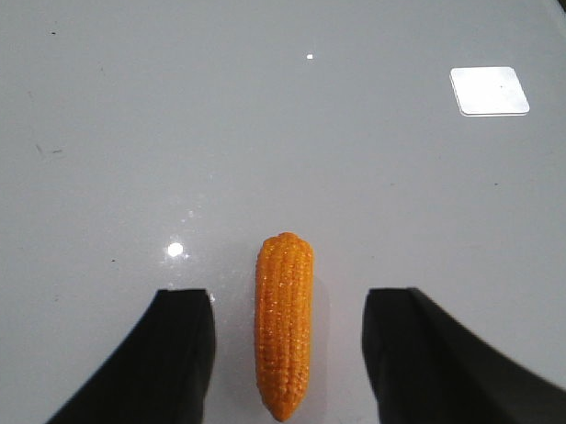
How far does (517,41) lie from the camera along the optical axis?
22.36 inches

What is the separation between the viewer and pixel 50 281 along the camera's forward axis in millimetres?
393

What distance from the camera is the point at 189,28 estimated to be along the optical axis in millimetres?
597

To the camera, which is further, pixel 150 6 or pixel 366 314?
pixel 150 6

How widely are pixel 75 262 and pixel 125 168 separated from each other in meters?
0.111

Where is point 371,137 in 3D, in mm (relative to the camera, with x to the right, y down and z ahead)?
(94, -80, 482)

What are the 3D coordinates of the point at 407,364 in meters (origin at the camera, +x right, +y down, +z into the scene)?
(0.024, 0.030, 0.090)

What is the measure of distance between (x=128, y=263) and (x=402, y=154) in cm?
28.8

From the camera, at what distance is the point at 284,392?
1.015ft

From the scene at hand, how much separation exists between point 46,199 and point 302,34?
1.203ft

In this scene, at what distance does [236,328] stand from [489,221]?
9.71 inches

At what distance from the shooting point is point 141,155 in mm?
473

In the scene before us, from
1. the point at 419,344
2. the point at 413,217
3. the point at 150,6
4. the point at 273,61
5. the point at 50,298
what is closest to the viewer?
the point at 419,344

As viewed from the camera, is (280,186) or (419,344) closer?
(419,344)

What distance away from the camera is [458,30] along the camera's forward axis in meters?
0.584

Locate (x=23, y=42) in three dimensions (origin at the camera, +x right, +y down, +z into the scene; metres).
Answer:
(-0.339, -0.221, 0.587)

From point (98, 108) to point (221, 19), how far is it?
213 mm

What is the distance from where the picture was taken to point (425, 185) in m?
0.443

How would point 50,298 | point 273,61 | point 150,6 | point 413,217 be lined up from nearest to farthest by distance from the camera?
point 50,298, point 413,217, point 273,61, point 150,6

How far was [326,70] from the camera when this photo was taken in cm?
54.5

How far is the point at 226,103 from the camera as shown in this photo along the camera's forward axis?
516 mm

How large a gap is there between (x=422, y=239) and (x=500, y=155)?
136 mm

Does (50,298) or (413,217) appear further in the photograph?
(413,217)
